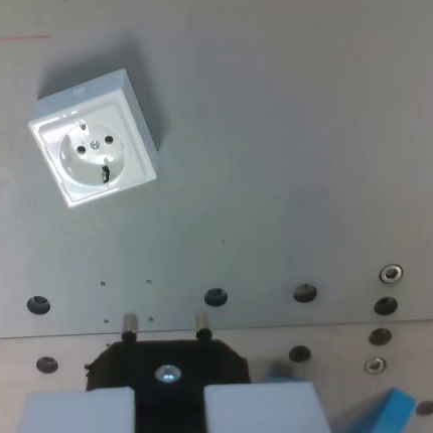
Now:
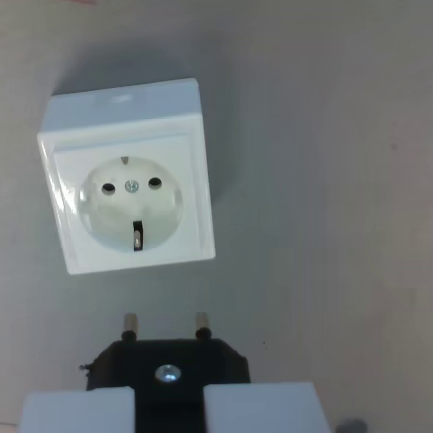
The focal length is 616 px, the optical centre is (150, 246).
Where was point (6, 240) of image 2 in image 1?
[31, 202]
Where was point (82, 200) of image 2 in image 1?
[64, 159]
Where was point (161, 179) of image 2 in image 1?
[112, 136]
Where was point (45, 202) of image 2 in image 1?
[50, 171]
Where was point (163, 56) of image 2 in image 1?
[100, 59]
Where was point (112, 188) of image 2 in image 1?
[83, 149]
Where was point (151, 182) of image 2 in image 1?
[106, 139]
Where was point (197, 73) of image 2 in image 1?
[125, 64]
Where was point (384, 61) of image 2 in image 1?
[242, 29]
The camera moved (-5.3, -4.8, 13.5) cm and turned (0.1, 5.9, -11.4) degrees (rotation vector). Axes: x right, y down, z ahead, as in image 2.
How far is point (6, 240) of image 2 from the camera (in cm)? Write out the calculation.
Same point in image 1: (31, 202)
Lens distortion: small
With the camera's turn undone = (31, 202) rotated by (-0.1, -5.9, 11.4) degrees = (-25, 172)
Disparity in y = 172 - 240 = -68 px
Pixels from centre = 172 - 246 = -74 px
Depth = (focal length × move down - pixels from centre × move ahead) / disparity = (616 × (-4.8) - (-74) × 13.5) / (-68) = (-2956.8 - (-999)) / (-68) = -1957.8 / (-68) = 28.8 cm
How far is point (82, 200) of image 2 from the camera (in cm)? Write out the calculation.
Same point in image 1: (64, 159)
Lens distortion: small
With the camera's turn undone = (64, 159) rotated by (-0.1, -5.9, 11.4) degrees = (18, 137)
Disparity in x = 18 - 82 = -64 px
Pixels from centre = 18 - 150 = -132 px
Depth = (focal length × move right - pixels from centre × move ahead) / disparity = (616 × (-5.3) - (-132) × 13.5) / (-64) = (-3264.8 - (-1782)) / (-64) = -1482.8 / (-64) = 23.2 cm
